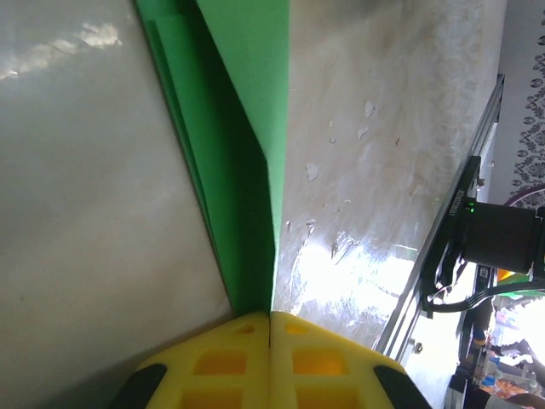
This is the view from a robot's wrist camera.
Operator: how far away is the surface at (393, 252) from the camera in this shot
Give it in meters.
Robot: 0.200
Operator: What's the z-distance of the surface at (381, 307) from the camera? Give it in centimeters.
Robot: 20.1
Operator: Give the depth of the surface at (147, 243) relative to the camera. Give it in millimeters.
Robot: 66
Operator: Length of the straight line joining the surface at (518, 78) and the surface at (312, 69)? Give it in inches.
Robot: 21.9
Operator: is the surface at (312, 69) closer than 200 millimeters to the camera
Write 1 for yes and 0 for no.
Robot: 1
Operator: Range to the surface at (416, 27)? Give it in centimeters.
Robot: 16.7
